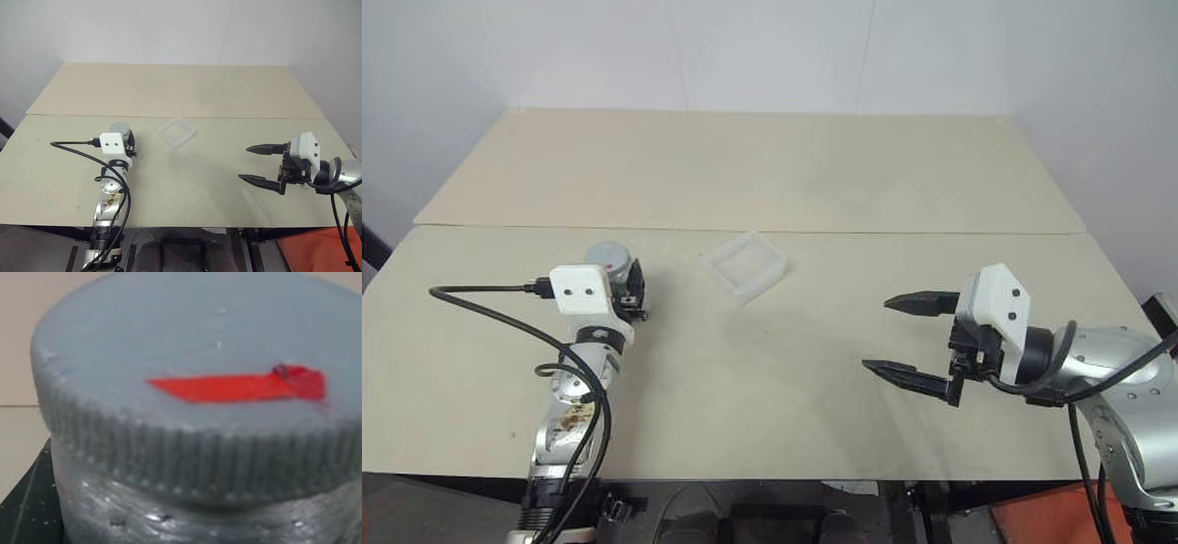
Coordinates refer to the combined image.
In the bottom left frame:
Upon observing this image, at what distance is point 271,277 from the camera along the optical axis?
0.07 m

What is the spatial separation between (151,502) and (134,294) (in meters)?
0.03

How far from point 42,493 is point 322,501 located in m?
0.04

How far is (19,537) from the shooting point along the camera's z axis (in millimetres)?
61

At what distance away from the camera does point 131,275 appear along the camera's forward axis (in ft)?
0.23

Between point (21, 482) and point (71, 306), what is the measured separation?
0.03 meters

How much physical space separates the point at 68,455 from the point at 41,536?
14 millimetres

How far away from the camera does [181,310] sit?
0.06m

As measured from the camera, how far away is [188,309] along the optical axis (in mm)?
63

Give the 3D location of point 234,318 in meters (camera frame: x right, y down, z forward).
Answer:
(0.007, -0.012, 0.062)

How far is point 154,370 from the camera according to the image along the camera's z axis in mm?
54

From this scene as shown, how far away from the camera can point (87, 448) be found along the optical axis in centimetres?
5.2

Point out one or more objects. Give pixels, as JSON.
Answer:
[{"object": "single round grey ribbed lid", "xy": [222, 390]}]

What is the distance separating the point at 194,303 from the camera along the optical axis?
0.06 m

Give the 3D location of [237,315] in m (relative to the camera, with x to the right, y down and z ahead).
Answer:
(0.008, -0.013, 0.063)
